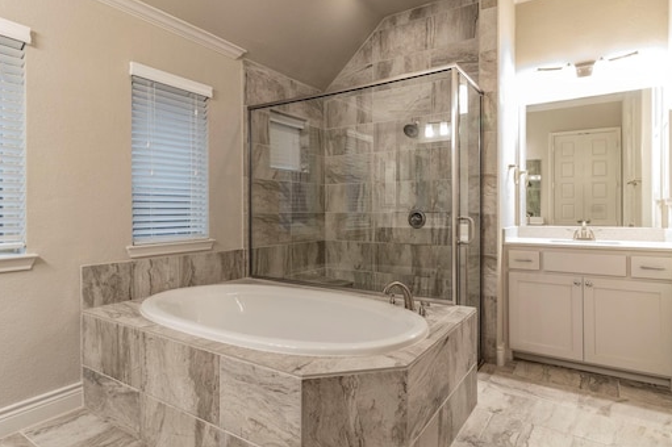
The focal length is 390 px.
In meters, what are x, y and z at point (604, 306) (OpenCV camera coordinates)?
(1.73, 0.54, 2.48)

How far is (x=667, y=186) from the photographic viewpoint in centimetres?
255

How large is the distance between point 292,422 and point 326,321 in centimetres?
105

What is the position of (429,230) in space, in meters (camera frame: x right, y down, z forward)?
(0.68, 0.05, 2.81)

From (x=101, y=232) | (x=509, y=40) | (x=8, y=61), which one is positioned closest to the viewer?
(x=8, y=61)

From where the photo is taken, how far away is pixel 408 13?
351 cm

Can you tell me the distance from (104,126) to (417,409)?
2.22 m

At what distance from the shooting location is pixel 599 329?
98.4 inches

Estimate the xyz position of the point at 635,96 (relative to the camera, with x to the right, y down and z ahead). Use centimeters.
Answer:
(222, -94, 284)

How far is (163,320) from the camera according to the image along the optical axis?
1.90m

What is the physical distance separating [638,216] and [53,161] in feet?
12.4

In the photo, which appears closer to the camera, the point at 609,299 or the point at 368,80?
the point at 609,299

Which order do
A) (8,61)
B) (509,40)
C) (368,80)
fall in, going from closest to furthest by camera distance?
(8,61) → (509,40) → (368,80)

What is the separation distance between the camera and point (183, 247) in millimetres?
2738

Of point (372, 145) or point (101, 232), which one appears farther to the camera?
point (372, 145)

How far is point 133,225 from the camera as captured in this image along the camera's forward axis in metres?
2.46

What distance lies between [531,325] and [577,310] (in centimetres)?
31

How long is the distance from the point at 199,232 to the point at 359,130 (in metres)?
1.51

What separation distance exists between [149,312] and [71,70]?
136 cm

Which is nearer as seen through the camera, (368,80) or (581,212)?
(581,212)

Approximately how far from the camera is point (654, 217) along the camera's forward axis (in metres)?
2.75

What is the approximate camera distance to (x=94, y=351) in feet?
6.90

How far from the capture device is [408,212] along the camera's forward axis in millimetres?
3032
